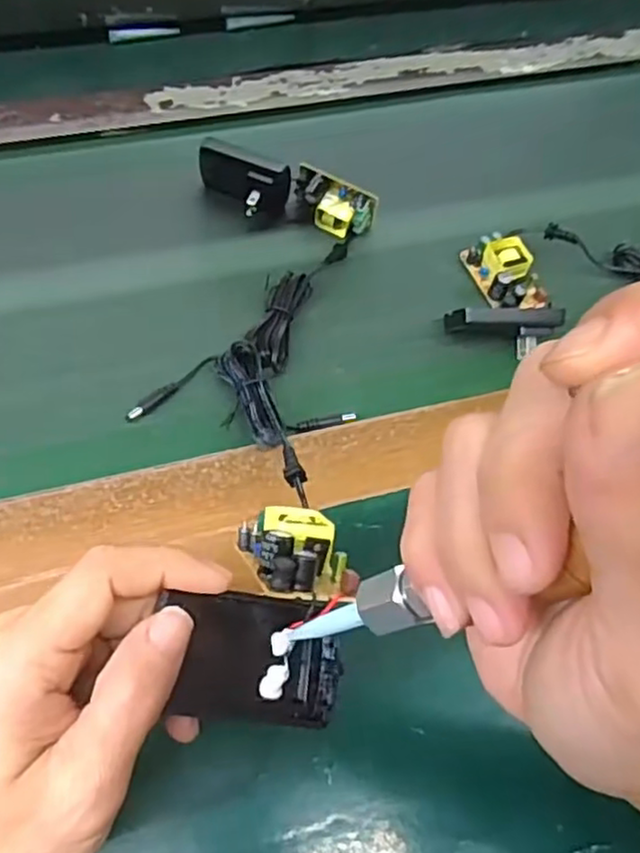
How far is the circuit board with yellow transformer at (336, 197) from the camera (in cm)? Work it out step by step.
Endpoints: (293, 184), (373, 222)
Physical span ≈ 6.4 cm
Apparent span = √((373 − 293)² + (222 − 184)²) = 89 px
Focal length ≈ 680 px
Depth = focal length × physical span / apparent span = 680 × 6.4 / 89 = 48.9 cm
